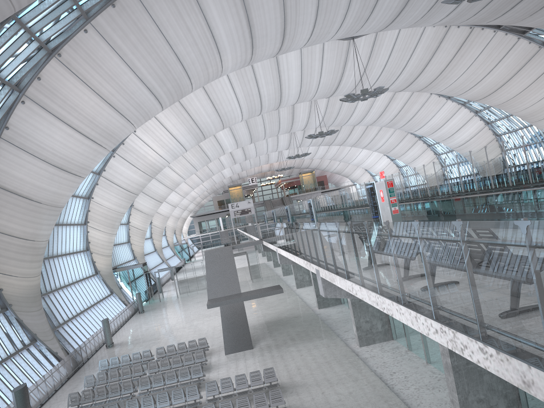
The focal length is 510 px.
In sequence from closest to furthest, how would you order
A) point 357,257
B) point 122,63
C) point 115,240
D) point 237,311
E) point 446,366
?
1. point 357,257
2. point 446,366
3. point 122,63
4. point 237,311
5. point 115,240

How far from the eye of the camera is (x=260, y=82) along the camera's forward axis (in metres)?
43.2

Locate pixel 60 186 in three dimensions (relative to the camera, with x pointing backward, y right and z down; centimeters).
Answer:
(-2772, -1152, -93)

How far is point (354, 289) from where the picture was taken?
879 centimetres

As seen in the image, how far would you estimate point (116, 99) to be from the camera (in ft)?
85.7

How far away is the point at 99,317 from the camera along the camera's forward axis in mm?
38772

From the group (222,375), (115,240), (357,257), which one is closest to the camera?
(357,257)

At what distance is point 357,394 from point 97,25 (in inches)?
732

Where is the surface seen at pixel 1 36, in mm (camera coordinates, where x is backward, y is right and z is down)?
(-19001, -10070, -6237)

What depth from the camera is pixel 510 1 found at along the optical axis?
3100cm

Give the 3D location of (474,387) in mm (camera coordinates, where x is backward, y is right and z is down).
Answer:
(-12322, 4959, 4498)

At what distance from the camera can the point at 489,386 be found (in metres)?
12.4

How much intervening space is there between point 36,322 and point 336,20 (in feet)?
79.0

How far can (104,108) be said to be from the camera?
85.6 feet

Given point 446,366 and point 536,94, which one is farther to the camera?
point 536,94

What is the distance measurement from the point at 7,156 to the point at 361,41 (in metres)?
29.2

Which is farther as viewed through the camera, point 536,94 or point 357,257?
point 536,94

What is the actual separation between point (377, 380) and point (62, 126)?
18.8 metres

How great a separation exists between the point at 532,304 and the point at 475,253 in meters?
0.74

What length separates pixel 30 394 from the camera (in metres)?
22.1

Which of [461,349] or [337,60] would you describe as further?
[337,60]

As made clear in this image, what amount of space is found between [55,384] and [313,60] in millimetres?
30963

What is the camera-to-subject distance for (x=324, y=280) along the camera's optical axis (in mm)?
12087
